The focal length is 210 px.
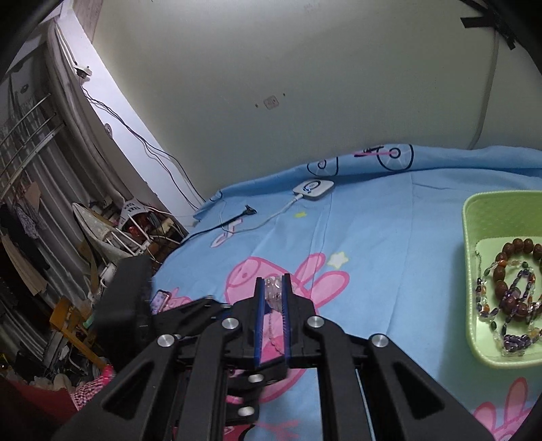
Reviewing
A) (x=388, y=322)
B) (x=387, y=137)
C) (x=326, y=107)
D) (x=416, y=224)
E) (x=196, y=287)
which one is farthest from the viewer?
(x=196, y=287)

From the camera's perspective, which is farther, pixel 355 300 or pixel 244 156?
pixel 244 156

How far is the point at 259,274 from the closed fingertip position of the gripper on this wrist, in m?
0.204

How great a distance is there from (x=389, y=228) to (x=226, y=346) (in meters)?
0.256

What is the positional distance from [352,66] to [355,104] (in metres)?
0.072

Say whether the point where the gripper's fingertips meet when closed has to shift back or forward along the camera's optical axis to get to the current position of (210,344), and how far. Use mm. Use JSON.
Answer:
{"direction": "back", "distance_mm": 67}

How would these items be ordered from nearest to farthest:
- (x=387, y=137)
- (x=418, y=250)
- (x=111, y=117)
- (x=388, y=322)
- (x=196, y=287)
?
(x=388, y=322) → (x=418, y=250) → (x=387, y=137) → (x=196, y=287) → (x=111, y=117)

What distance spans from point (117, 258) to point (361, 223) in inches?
33.77

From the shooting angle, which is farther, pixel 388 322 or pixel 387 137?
pixel 387 137

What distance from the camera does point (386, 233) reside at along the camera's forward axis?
0.245 m

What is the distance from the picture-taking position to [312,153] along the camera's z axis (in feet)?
1.401

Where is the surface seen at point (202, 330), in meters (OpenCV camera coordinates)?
(-0.066, 0.093, 0.173)

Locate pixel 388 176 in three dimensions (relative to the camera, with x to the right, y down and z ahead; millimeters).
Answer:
(201, -95, 312)

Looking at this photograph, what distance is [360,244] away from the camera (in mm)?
260

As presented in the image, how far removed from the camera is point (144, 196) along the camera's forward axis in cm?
84.3

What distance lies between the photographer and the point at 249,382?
0.119 metres

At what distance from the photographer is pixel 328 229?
1.048 feet

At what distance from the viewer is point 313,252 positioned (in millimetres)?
299

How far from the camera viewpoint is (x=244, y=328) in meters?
0.076

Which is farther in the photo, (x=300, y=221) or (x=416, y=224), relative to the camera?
(x=300, y=221)

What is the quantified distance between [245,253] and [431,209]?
1.077 feet

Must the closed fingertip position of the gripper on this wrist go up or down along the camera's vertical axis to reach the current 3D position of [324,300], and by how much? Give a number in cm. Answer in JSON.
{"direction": "down", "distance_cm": 4.3}

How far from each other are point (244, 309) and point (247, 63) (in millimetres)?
446

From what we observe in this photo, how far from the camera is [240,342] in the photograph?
0.228 ft

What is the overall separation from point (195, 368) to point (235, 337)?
2.4 cm

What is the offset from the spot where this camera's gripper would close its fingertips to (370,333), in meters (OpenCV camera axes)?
(0.092, 0.061, 0.038)

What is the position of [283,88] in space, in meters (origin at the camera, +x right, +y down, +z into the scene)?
(0.022, -0.280, 0.337)
